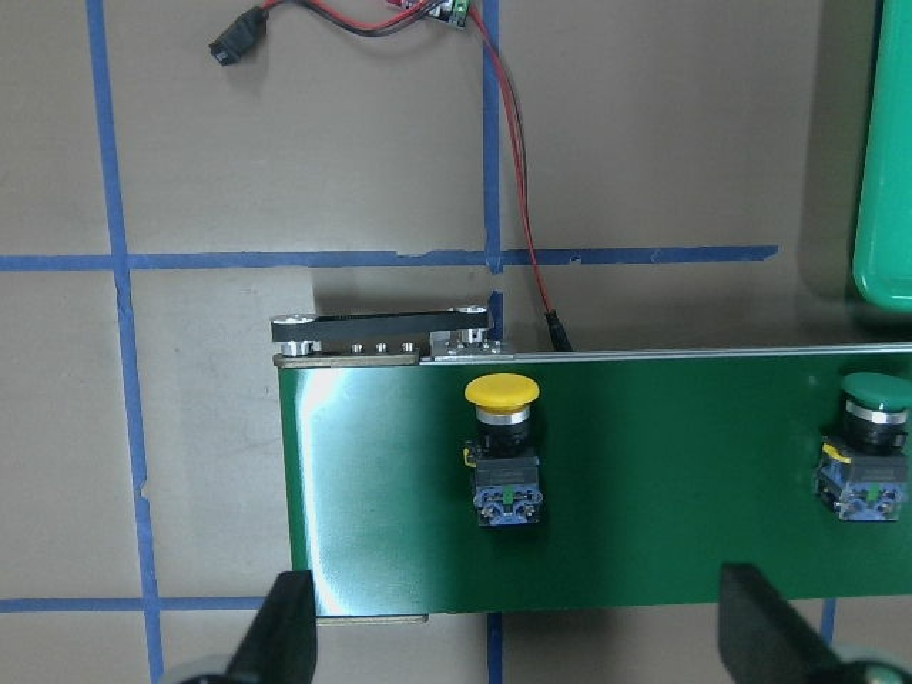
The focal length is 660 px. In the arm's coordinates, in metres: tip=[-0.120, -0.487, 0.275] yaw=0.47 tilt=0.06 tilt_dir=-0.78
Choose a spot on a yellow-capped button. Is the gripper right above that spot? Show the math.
Yellow-capped button: at (499, 392)
Spot straight below the gripper: (475, 389)
Offset right in the picture ≈ 0.013 m
Offset up in the picture ≈ -0.001 m
Picture right, in the arm's axes = (cos(yaw), sin(yaw)) = (cos(0.47), sin(0.47)) = (0.892, 0.453)
Picture up, in the arm's axes = (-sin(yaw), cos(yaw)) = (-0.453, 0.892)
Move = offset right × picture right + offset up × picture up = 0.013 × (0.892, 0.453) + (-0.001) × (-0.453, 0.892) = (0.012, 0.005) m
Target = tip + move = (-0.120, -0.487) + (0.012, 0.005) = (-0.108, -0.482) m
Distance to move = √(0.012² + 0.005²) = 0.013 m
Lined up (within 0.02 m)? 0.013 < 0.02, so yes
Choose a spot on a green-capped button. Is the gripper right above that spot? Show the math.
Green-capped button: at (875, 391)
Spot straight below the gripper: (475, 389)
Offset right in the picture ≈ 0.216 m
Offset up in the picture ≈ -0.002 m
Picture right, in the arm's axes = (cos(yaw), sin(yaw)) = (cos(0.47), sin(0.47)) = (0.892, 0.453)
Picture up, in the arm's axes = (-sin(yaw), cos(yaw)) = (-0.453, 0.892)
Move = offset right × picture right + offset up × picture up = 0.216 × (0.892, 0.453) + (-0.002) × (-0.453, 0.892) = (0.194, 0.096) m
Target = tip + move = (-0.120, -0.487) + (0.194, 0.096) = (0.074, -0.391) m
Distance to move = √(0.194² + 0.096²) = 0.216 m
Lined up (within 0.02 m)? 0.216 ≥ 0.02, so no
